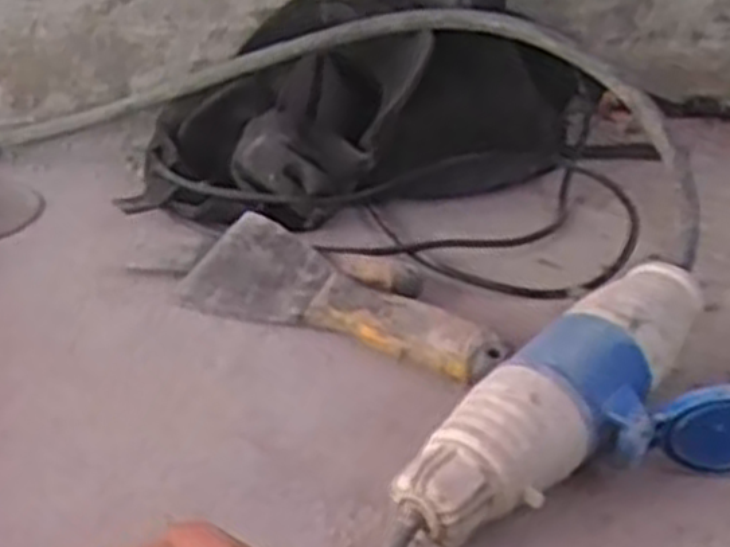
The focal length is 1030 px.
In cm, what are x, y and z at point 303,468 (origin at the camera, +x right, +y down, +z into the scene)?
(-2.6, 8.2, 43.9)

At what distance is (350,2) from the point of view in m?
0.718

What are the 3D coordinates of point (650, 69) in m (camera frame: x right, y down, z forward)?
(0.224, -0.163, 0.848)

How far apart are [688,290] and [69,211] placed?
37.9 cm

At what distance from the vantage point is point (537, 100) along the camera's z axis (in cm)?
74.1

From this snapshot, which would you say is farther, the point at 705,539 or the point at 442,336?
the point at 442,336

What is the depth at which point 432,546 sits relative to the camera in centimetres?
39.6

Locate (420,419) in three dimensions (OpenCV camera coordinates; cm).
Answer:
(2.4, 6.6, 47.9)

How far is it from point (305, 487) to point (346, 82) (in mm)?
331

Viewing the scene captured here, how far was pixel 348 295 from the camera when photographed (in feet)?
1.736

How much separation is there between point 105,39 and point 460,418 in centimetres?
44.7

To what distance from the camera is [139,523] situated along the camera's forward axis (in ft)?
1.310

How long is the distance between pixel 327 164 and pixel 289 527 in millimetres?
280

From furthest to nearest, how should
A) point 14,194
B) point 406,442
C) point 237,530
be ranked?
1. point 14,194
2. point 406,442
3. point 237,530

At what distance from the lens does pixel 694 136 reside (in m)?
0.806

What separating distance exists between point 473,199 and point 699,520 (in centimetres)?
30.7

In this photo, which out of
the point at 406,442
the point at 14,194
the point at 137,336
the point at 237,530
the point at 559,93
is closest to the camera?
the point at 237,530

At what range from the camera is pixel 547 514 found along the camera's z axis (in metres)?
0.422

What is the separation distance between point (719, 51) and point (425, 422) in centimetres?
53.1

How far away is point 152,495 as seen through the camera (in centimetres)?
41.4

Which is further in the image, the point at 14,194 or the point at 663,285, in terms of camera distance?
the point at 14,194

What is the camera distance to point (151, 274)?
1.876 feet

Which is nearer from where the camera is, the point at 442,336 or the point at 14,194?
the point at 442,336
